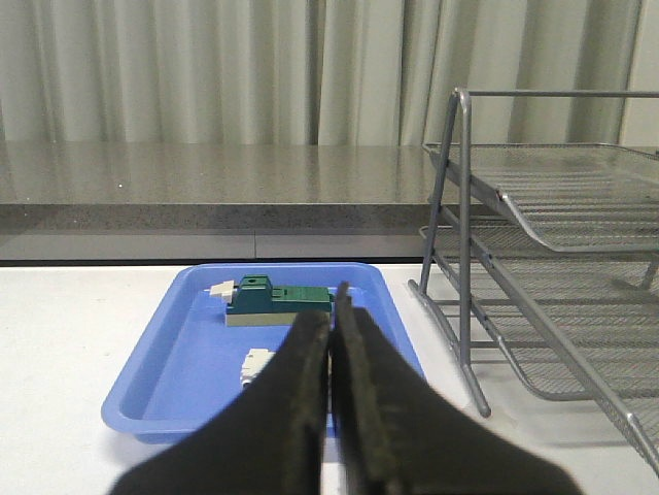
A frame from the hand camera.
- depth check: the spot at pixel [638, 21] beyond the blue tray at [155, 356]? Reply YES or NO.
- YES.
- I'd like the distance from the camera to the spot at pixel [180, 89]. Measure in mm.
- 1247 mm.
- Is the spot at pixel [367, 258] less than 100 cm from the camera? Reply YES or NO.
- YES.
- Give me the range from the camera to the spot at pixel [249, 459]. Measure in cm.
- 6.3 cm.
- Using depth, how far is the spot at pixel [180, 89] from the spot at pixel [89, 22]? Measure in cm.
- 26.9 cm.
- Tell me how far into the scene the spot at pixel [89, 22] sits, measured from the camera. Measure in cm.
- 123.5 cm.
